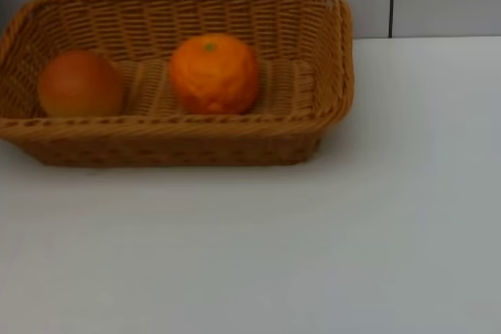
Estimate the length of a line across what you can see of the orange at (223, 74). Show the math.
True span ≈ 7.3 cm
Endpoints: (170, 74), (258, 74)
Span in the image = 258 - 170 = 88 px
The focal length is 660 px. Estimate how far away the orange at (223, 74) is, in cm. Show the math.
Distance = focal length · true span / span in the image = 660 · 7.3 / 88 = 54.8 cm
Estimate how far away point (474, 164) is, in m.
0.551
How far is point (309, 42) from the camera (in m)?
0.637
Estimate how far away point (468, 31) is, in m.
0.682
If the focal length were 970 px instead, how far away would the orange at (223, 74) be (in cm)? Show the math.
Distance = focal length · true span / span in the image = 970 · 7.3 / 88 = 80.5 cm
